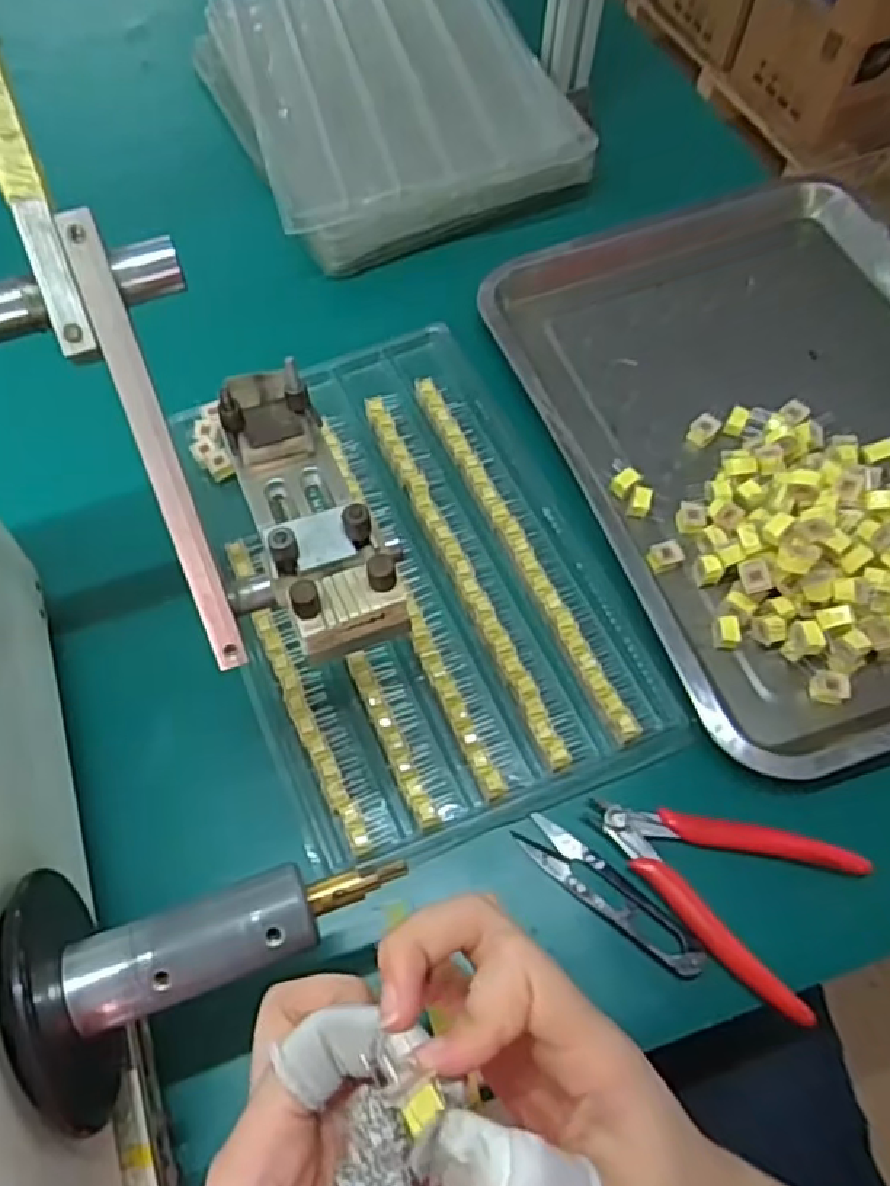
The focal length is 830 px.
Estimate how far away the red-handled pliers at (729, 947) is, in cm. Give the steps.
Opposite edges: (596, 802), (814, 1024)
Actual span across the view ≈ 15.2 cm
Span in pixels = √((814 − 596)² + (1024 − 802)²) = 311 px
Distance from the camera = focal length × actual span / span in pixels = 830 × 15.2 / 311 = 40.6 cm
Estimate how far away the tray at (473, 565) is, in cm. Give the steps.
Opposite edges: (341, 356), (505, 823)
Actual span across the view ≈ 29.5 cm
Span in pixels = √((505 − 341)² + (823 − 356)²) = 495 px
Distance from the camera = focal length × actual span / span in pixels = 830 × 29.5 / 495 = 49.5 cm
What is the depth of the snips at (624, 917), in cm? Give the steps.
Opposite edges: (515, 830), (696, 976)
Actual span across the view ≈ 11.4 cm
Span in pixels = √((696 − 515)² + (976 − 830)²) = 233 px
Distance from the camera = focal length × actual span / span in pixels = 830 × 11.4 / 233 = 40.6 cm
